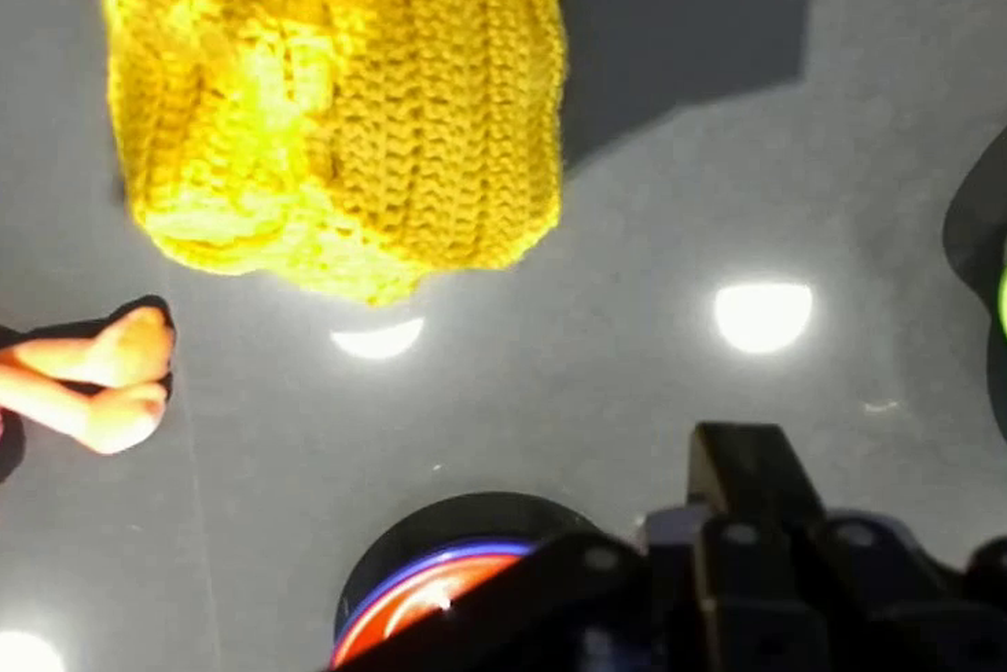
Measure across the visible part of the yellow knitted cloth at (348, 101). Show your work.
Real span: about 16.6 cm
Edges: (109, 101), (561, 101)
Span in the image = 561 - 109 = 452 px
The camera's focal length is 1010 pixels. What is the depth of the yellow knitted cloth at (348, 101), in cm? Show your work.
Depth = focal length * real span / span in the image = 1010 * 16.6 / 452 = 37.1 cm
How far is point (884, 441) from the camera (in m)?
0.466
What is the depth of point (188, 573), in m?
0.439
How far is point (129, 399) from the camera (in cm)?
38.7
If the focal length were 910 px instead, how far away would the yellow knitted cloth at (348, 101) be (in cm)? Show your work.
Depth = focal length * real span / span in the image = 910 * 16.6 / 452 = 33.4 cm
